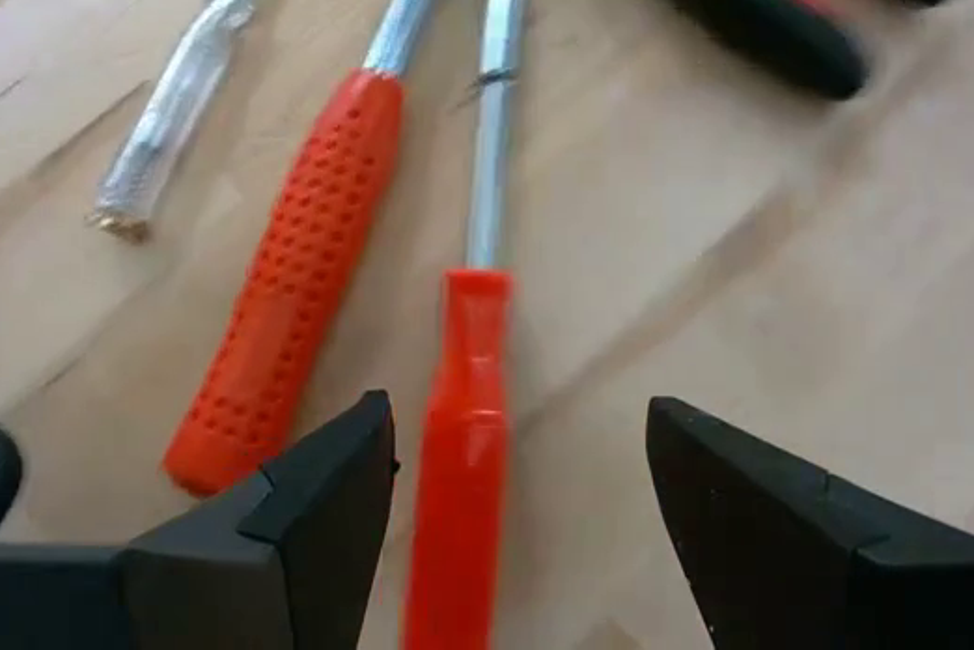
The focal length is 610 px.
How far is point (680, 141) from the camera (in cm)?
15.7
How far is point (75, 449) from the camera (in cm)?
14.7
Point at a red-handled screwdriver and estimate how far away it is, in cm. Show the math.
Pixel: (236, 428)
Edges: (271, 216), (359, 254)
Size in the image = sqrt((359 - 271)^2 + (254 - 216)^2) = 96 px
Actual size ≈ 2.2 cm
Depth = focal length * actual size / size in the image = 610 * 2.2 / 96 = 14.0 cm
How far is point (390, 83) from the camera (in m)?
0.151
